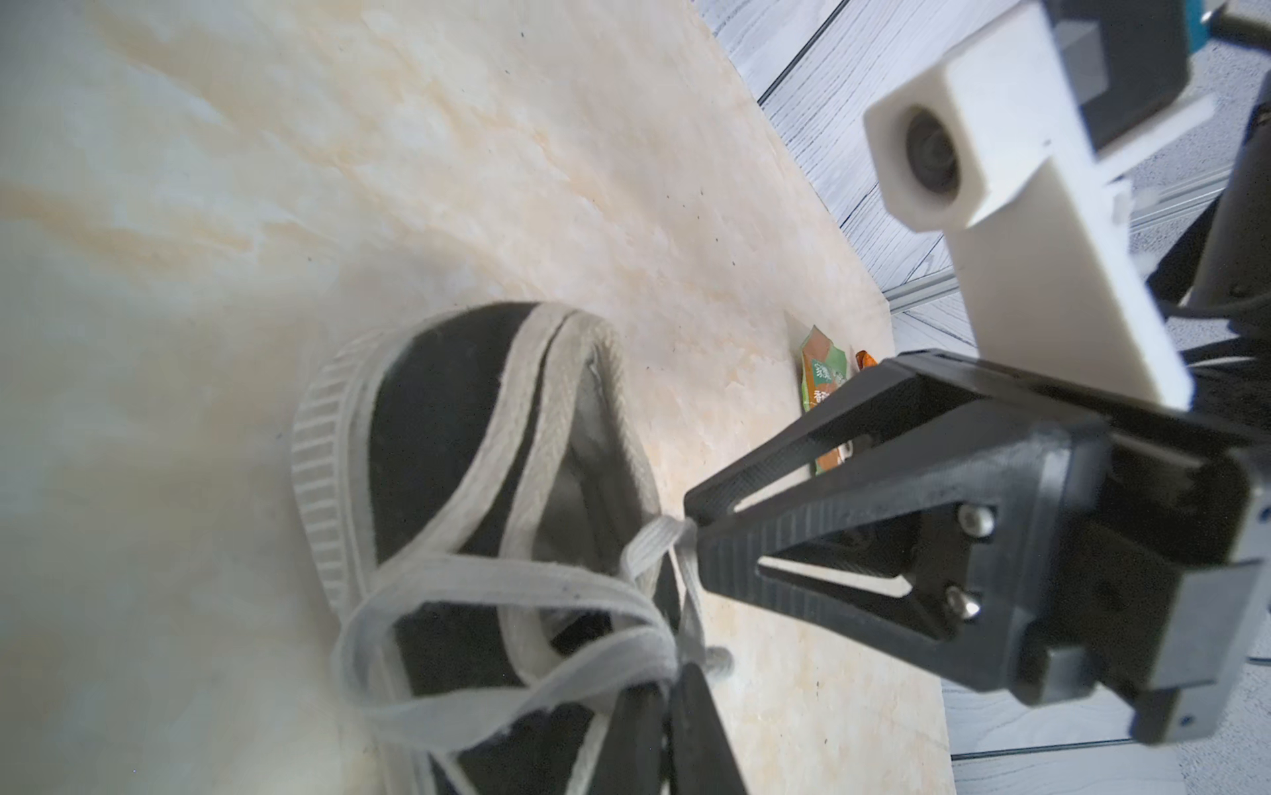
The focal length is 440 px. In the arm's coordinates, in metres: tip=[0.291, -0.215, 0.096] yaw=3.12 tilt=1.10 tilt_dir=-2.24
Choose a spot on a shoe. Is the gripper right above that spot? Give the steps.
Shoe: pixel (492, 536)
Going straight down, the gripper lands at: (462, 642)
Offset right in the image ~ -0.039 m (as if seen from straight overhead; perspective puts the point's pixel right of the landing spot)
Offset up in the image ~ 0.025 m
Image right, in the arm's axes = (cos(yaw), sin(yaw)) = (cos(3.12), sin(3.12)) = (-1.000, 0.022)
Image up, in the arm's axes = (-sin(yaw), cos(yaw)) = (-0.022, -1.000)
Move = offset right * image right + offset up * image up = -0.039 * (-1.000, 0.022) + 0.025 * (-0.022, -1.000) = (0.038, -0.026) m
Goal = tip + move = (0.291, -0.215) + (0.038, -0.026) = (0.329, -0.241) m
Distance to move = sqrt(0.038**2 + (-0.026)**2) = 0.046 m
Lined up (within 0.02 m)? 0.046 >= 0.02, so no
